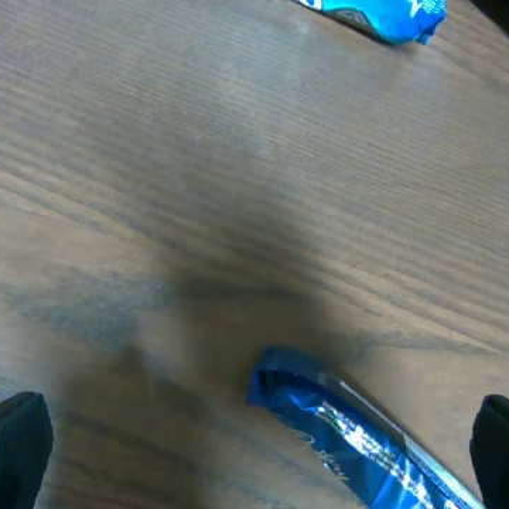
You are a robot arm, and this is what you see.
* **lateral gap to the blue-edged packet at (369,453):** Right by 4 centimetres.
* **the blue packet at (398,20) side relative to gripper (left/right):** Right.
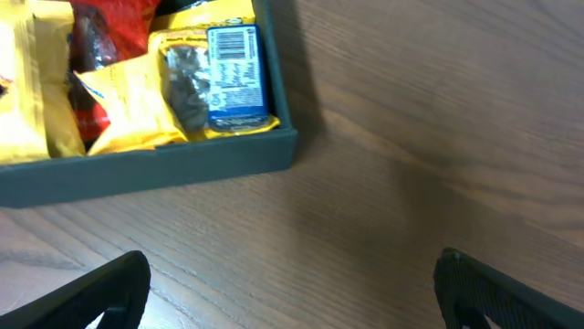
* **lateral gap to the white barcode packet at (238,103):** Left by 3 centimetres.
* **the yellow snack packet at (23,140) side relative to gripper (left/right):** Left.
